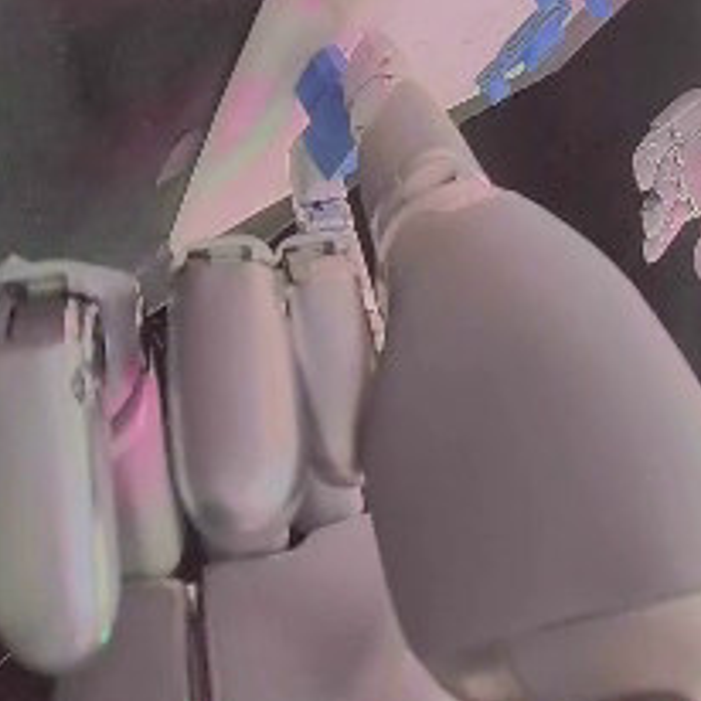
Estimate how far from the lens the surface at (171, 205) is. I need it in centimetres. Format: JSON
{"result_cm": 14.9}
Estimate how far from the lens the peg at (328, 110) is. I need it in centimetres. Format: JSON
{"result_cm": 11.8}
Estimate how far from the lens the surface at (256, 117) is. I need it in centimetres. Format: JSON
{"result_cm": 13.0}
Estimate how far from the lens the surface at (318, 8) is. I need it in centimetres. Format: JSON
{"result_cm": 9.7}
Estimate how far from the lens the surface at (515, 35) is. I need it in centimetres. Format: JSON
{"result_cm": 24.4}
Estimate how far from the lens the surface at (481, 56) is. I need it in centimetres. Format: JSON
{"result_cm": 24.6}
